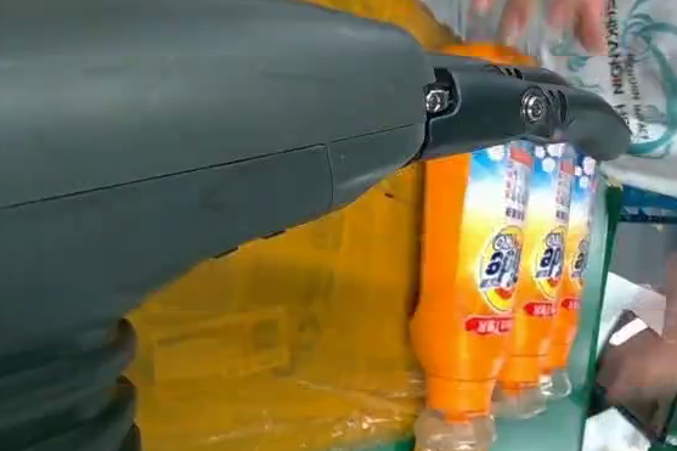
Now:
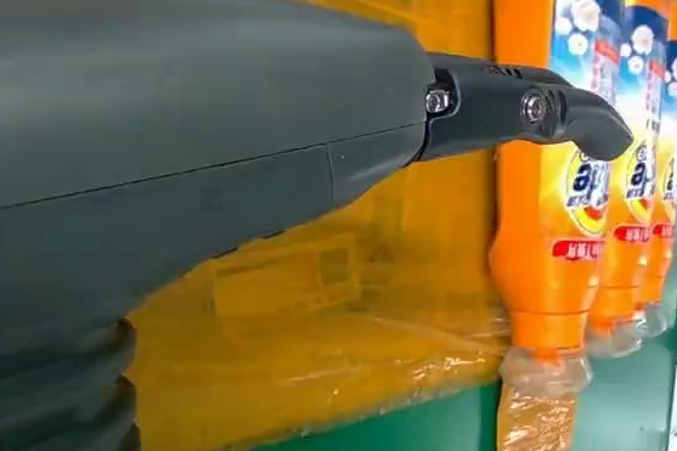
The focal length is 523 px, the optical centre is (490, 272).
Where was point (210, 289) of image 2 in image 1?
[152, 357]
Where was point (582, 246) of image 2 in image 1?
[492, 322]
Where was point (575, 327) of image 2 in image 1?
[482, 393]
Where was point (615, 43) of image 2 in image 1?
[529, 149]
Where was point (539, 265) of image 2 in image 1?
[453, 336]
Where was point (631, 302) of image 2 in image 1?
[538, 368]
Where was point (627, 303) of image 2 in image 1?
[534, 369]
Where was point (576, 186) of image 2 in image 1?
[489, 271]
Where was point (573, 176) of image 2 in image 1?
[486, 263]
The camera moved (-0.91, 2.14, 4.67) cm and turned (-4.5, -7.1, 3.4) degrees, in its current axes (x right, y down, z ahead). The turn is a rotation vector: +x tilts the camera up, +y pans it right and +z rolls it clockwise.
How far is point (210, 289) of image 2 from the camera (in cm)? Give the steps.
In image 1: (152, 357)
Lens distortion: small
Without the rotation = (152, 357) rotated by (4.5, 7.1, -3.4) degrees = (244, 328)
Parallax in y = 328 - 289 = 39 px
Pixels from centre = 328 - 272 = 56 px
Depth = (focal length * move down - pixels from centre * move ahead) / parallax = (523 * 2.14 - 56 * 4.67) / 39 = (1119.22 - 261.52) / 39 = 857.7 / 39 = 22.0 cm
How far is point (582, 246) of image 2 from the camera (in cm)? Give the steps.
In image 1: (492, 322)
Lens distortion: small
Without the rotation = (492, 322) rotated by (4.5, 7.1, -3.4) degrees = (559, 279)
Parallax in y = 279 - 246 = 33 px
Pixels from centre = 279 - 272 = 7 px
Depth = (focal length * move down - pixels from centre * move ahead) / parallax = (523 * 2.14 - 7 * 4.67) / 33 = (1119.22 - 32.69) / 33 = 1086.53 / 33 = 32.9 cm
